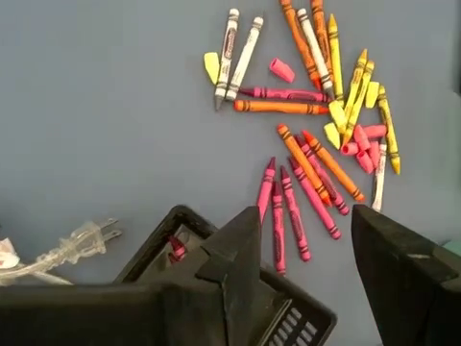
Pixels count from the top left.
Query: How far is the black basket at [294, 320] from the tool's pointing line, up or down, in the wrist camera image, in metres?
Result: 0.158 metres down.
Query: Lateral offset direction of the pink crayon at [313, 197] relative to the TCP: left or right?
Result: Right.
Query: Estimate the camera's range to the black basket. (Unit: metres)
Result: Approx. 0.268 metres.
